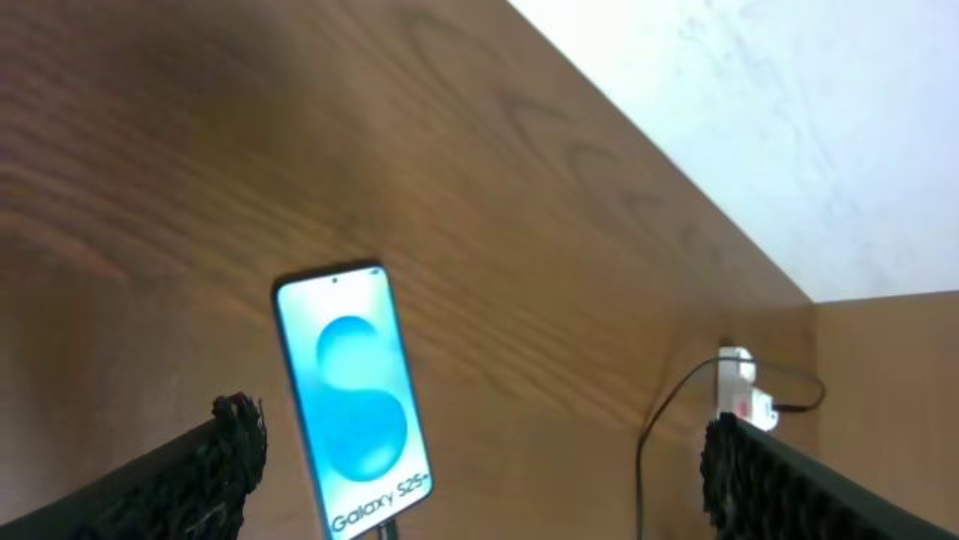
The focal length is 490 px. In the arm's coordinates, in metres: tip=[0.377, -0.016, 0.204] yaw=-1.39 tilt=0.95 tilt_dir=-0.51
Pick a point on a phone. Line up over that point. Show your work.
Phone: pixel (337, 321)
Where the gripper would land: (203, 401)
Gap right in the picture: about 0.066 m
Gap up in the picture: about 0.047 m
Picture right, in the arm's axes = (cos(yaw), sin(yaw)) = (cos(-1.39), sin(-1.39)) = (0.180, -0.984)
Picture up, in the arm's axes = (-sin(yaw), cos(yaw)) = (0.984, 0.180)
Move = gap right * picture right + gap up * picture up = 0.066 * (0.180, -0.984) + 0.047 * (0.984, 0.180) = (0.058, -0.056) m
Target = tip + move = (0.377, -0.016) + (0.058, -0.056) = (0.435, -0.072) m
Distance to move = sqrt(0.058^2 + (-0.056)^2) = 0.081 m
Already lined up (within 0.02 m)? 0.081 >= 0.02, so no
